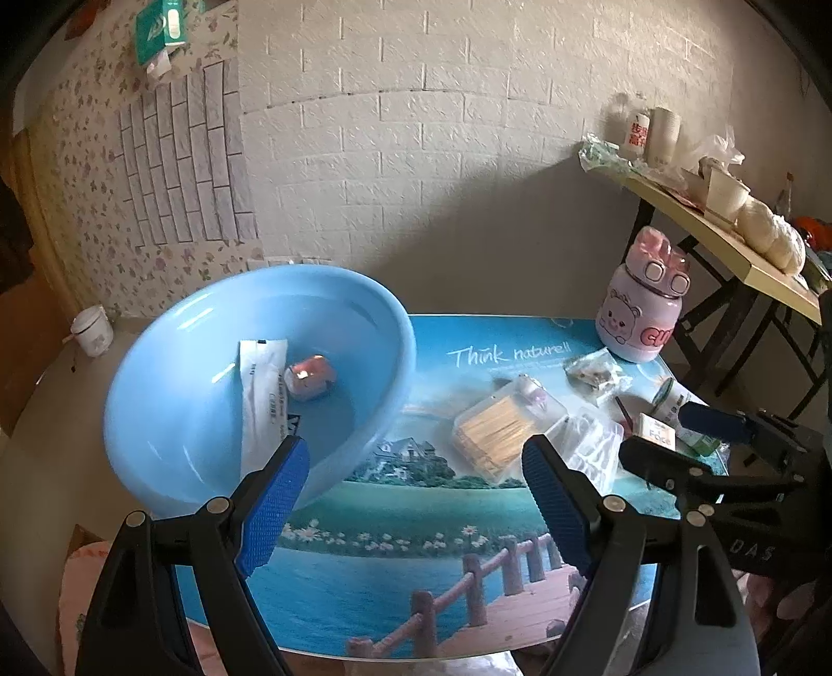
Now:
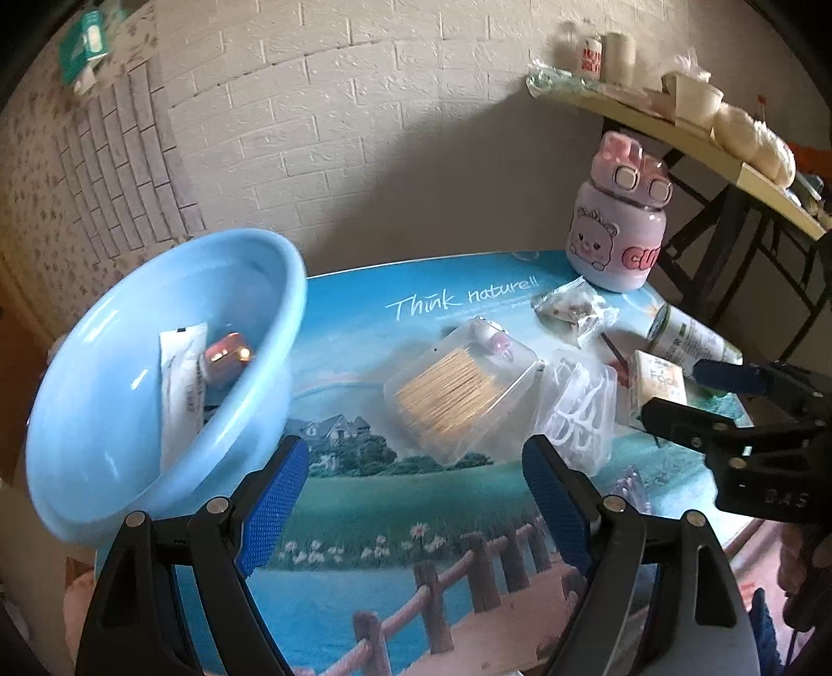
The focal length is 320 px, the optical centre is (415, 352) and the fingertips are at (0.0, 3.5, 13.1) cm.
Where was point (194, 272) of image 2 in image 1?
[287, 295]
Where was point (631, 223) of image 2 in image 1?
[652, 308]
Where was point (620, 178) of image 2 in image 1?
[649, 271]
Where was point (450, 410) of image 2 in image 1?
[499, 444]
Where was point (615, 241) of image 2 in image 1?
[638, 321]
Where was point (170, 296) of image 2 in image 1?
[257, 309]
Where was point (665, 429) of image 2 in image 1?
[641, 469]
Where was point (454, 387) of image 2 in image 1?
[502, 427]
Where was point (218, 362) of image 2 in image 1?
[306, 379]
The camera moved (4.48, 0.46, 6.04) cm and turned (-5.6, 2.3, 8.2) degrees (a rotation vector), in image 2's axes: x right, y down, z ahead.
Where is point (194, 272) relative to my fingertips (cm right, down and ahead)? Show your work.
Same point in image 1: (287, 295)
Lens distortion: too large to triangulate
Depth by eye ≈ 23.0 cm
Right of the camera ≈ -19.9 cm
Down from the camera ≈ -7.2 cm
From the fingertips = (right, down, depth) - fingertips = (-19.9, -7.2, 23.0) - (0.0, 3.5, 13.1) = (-19.9, -10.7, 9.9) cm
Between the fingers? no
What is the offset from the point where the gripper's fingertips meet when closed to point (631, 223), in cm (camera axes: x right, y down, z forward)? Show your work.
Same point in image 1: (652, 308)
Lens distortion: too large to triangulate
Depth by eye ≈ 22.8 cm
Right of the camera ≈ 19.9 cm
Down from the camera ≈ -11.9 cm
From the fingertips = (right, down, depth) - fingertips = (19.9, -11.9, 22.8) - (0.0, 3.5, 13.1) = (19.9, -15.4, 9.7) cm
Between the fingers? no
